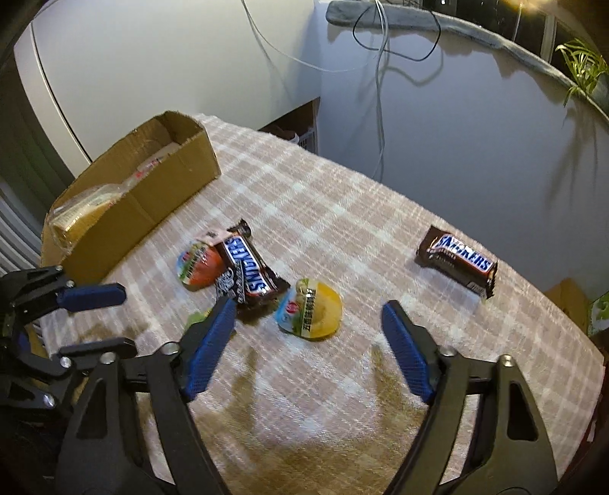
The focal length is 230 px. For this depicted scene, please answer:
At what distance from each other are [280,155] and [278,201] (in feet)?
0.25

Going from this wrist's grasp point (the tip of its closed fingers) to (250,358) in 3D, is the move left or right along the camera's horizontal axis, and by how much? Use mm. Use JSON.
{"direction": "left", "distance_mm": 41}

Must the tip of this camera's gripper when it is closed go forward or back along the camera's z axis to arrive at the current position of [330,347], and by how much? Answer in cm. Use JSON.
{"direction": "forward", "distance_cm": 2.5}

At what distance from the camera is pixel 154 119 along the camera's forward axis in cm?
28.0

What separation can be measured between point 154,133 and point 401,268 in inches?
15.54

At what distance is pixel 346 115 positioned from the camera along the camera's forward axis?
645 millimetres

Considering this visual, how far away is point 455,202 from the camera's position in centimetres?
57.2

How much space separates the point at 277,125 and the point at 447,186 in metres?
0.60

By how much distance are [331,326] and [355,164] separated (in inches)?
28.13

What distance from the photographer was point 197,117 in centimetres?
37.0

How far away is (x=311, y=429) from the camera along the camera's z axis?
0.400ft

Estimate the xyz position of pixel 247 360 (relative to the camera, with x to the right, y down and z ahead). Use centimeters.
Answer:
(-4.3, 8.8, 15.3)

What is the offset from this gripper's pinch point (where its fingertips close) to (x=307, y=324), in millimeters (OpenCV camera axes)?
(0, 21, 24)

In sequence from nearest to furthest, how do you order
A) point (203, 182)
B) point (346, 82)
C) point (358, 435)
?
point (358, 435), point (203, 182), point (346, 82)

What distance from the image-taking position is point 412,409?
0.397 ft

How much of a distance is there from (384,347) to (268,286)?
95mm

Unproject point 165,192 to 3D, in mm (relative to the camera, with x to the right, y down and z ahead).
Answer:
(-149, -51, 214)

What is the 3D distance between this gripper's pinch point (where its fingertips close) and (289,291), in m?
0.04

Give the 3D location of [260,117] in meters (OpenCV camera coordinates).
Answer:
(-0.117, -0.319, 0.540)

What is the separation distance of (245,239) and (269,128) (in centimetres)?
70.6

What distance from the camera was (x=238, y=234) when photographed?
7.62 inches

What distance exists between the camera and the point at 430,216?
0.684 ft

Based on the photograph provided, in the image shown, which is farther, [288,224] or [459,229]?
[459,229]

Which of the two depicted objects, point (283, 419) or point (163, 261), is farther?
point (163, 261)

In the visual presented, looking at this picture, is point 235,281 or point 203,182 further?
point 203,182

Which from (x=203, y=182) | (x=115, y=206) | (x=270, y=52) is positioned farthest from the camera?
(x=270, y=52)

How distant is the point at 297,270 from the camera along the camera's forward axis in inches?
7.48
